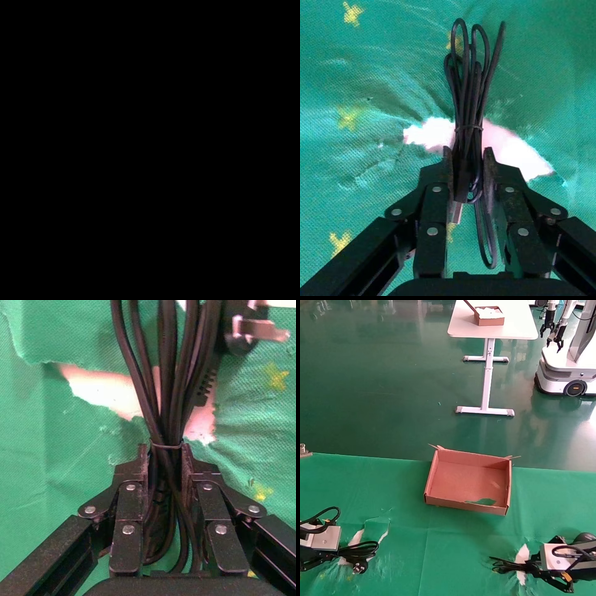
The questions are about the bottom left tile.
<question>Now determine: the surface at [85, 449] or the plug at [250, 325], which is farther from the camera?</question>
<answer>the surface at [85, 449]</answer>
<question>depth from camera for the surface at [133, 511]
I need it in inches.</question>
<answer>4.1 inches</answer>
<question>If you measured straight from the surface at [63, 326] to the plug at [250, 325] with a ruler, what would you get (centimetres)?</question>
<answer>10.7 centimetres</answer>
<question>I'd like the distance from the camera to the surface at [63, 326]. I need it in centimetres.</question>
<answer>16.2 centimetres</answer>
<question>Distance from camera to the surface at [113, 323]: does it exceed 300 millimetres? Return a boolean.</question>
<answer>false</answer>
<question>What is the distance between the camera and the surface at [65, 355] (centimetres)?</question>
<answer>16.8 centimetres</answer>
